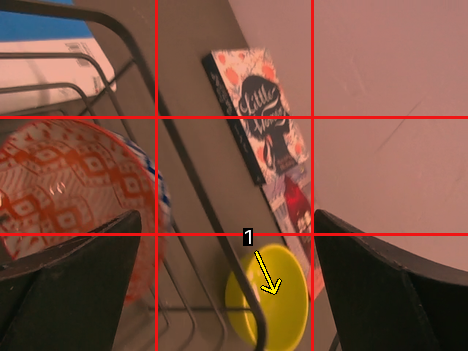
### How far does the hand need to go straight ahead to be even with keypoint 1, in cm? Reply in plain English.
Along where the gripper points, the separation between its tips and keypoint 1 is 3.7 cm.

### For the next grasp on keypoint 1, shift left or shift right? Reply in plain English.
To center on keypoint 1, the arm must translate right.

